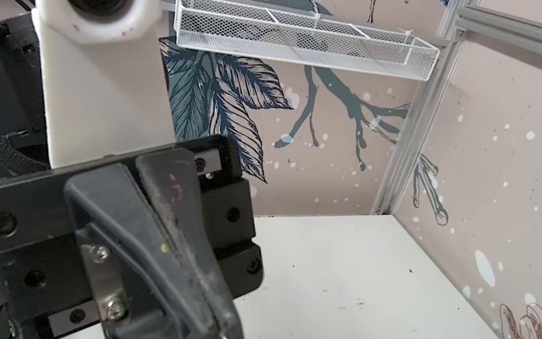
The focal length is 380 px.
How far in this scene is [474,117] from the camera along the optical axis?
75.6 cm

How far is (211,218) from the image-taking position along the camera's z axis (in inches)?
6.79

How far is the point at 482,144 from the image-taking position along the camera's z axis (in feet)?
2.421

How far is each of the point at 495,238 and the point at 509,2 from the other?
1.275ft

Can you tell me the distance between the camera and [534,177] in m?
0.647

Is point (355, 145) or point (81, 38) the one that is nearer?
point (81, 38)

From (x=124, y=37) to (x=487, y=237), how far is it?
0.759 meters

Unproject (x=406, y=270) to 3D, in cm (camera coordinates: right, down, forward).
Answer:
(26.1, 18.6, 74.1)

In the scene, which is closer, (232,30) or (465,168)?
(232,30)

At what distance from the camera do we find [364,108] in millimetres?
832

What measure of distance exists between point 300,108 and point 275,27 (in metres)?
0.181

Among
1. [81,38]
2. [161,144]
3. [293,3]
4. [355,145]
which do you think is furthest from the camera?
[355,145]

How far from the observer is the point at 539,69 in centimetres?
64.6

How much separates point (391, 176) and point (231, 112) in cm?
42.1

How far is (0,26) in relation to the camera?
187 millimetres

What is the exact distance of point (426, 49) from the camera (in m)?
0.715

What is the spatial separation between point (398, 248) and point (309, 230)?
18.9 cm

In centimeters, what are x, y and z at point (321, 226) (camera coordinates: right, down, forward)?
(10.5, 11.6, 80.7)

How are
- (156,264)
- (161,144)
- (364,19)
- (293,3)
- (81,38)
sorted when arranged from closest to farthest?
1. (156,264)
2. (81,38)
3. (161,144)
4. (293,3)
5. (364,19)

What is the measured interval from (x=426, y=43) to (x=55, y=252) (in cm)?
72.8

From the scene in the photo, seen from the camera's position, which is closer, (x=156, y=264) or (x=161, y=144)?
(x=156, y=264)

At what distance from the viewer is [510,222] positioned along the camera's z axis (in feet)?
2.231

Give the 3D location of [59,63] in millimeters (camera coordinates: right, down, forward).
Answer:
(-72, -33, 129)
